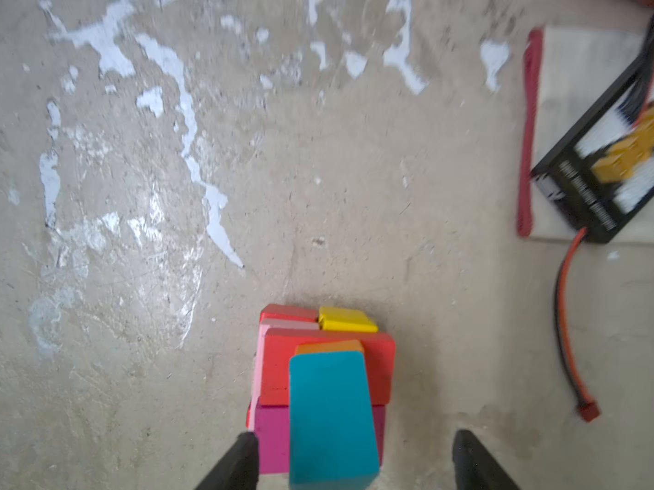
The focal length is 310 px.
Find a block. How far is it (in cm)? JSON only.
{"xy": [335, 454], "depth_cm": 10.3}
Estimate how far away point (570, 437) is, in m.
0.247
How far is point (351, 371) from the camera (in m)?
0.118
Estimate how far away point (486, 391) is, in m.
0.234
